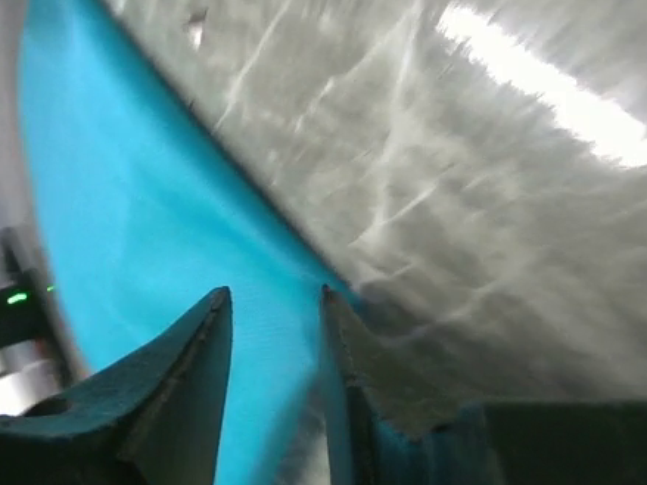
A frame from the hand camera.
Operator: I need the distance between the fingertips and the teal cloth at (151, 221). Measure in centimeters.
Robot: 8.2 cm
